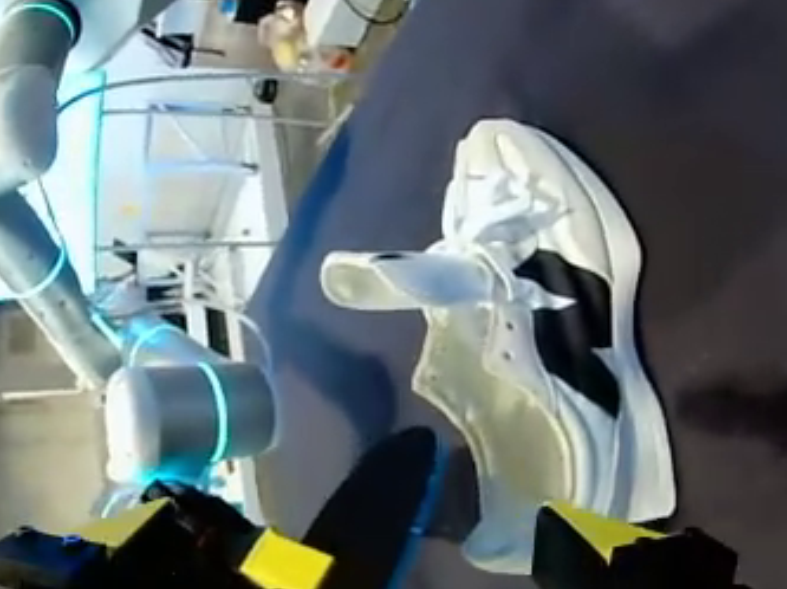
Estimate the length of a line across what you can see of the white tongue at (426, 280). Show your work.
True size ≈ 8.8 cm
Edge pixels: (320, 280), (488, 280)
Size in the image = 488 - 320 = 168 px
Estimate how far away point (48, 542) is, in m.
0.069
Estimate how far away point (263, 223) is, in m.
3.087
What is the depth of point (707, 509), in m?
0.218
